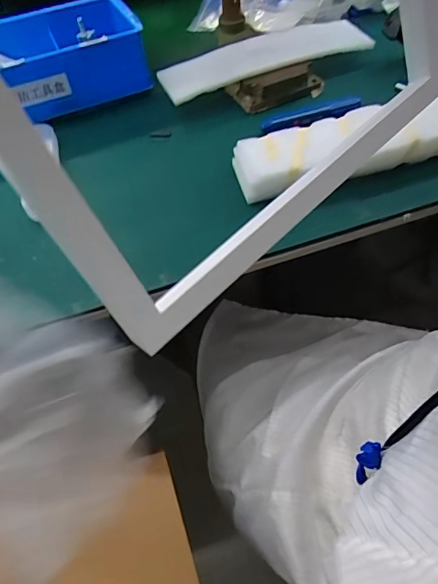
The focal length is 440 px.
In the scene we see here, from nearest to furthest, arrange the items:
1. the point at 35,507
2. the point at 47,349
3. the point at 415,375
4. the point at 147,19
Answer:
the point at 35,507
the point at 47,349
the point at 415,375
the point at 147,19

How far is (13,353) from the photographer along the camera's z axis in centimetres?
28.1

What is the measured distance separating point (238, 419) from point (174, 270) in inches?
10.00

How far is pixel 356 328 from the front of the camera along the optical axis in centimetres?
61.4

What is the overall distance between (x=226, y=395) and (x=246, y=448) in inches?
3.08

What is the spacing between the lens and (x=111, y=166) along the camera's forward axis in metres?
0.615

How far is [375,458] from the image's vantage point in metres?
0.281

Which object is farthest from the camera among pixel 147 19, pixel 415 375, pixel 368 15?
pixel 147 19

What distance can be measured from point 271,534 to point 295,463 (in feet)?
0.274

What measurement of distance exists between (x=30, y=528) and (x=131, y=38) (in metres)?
0.619

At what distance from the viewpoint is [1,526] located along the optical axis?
246 mm

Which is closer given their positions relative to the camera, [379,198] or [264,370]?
[379,198]

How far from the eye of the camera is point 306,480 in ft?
1.507

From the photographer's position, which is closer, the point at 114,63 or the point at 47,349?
the point at 47,349

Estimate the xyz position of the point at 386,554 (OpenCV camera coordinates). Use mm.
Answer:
(76, 119, 201)

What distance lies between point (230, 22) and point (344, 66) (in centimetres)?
19.4

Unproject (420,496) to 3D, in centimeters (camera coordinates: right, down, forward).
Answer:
(9.8, 10.0, 21.6)

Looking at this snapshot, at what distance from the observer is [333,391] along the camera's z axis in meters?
0.521

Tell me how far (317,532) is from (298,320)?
307mm

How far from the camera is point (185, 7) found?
2.827 ft

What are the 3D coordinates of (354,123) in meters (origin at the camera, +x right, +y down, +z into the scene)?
(0.170, -0.211, 0.554)

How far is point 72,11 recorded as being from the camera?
2.264 ft
